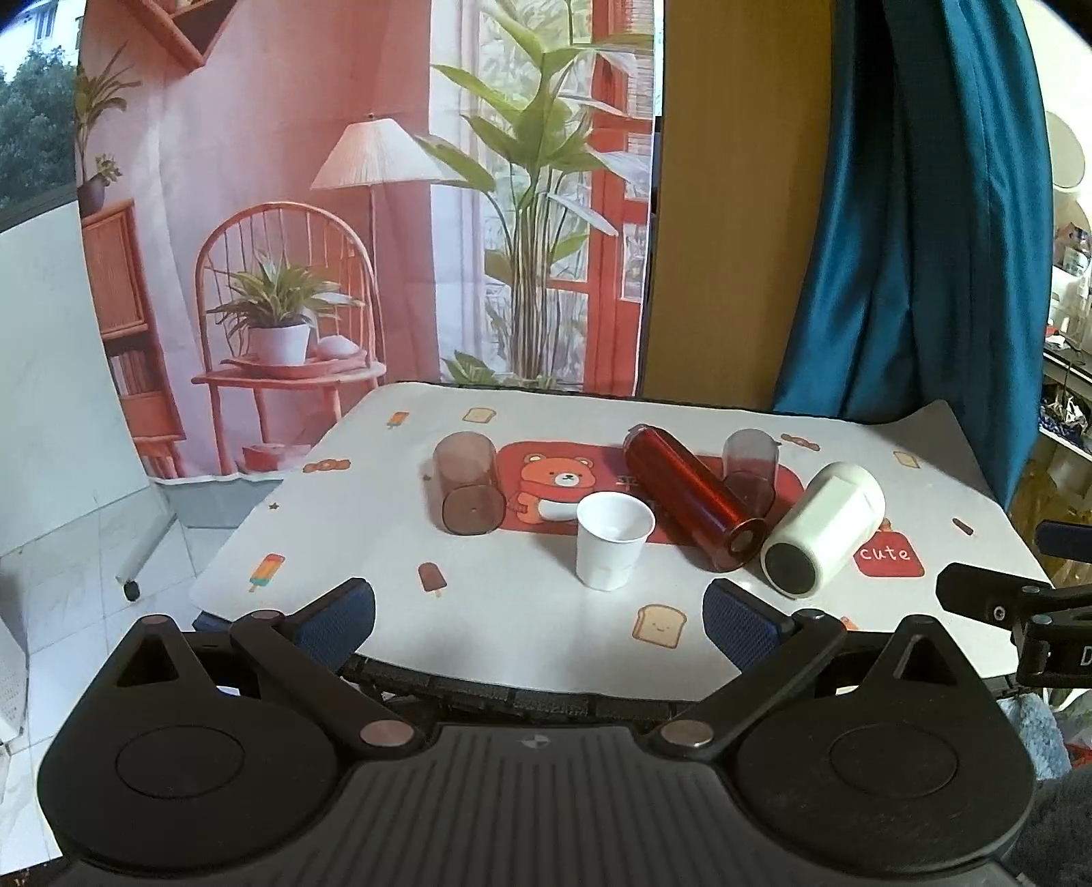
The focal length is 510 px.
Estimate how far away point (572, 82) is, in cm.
68.4
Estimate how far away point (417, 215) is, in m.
0.807
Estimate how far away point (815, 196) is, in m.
0.583
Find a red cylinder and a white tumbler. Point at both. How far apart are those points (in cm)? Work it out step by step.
Red cylinder: pixel (684, 488), depth ≈ 49.1 cm
White tumbler: pixel (839, 512), depth ≈ 40.7 cm
Gap in the image plane ≈ 13.3 cm
Depth gap = 49.1 - 40.7 = 8.4 cm
Total distance = √(gap in the image plane² + depth gap²) = √(13.3² + 8.4²) = 15.7 cm
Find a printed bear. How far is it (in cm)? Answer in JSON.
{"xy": [551, 482], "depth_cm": 57.8}
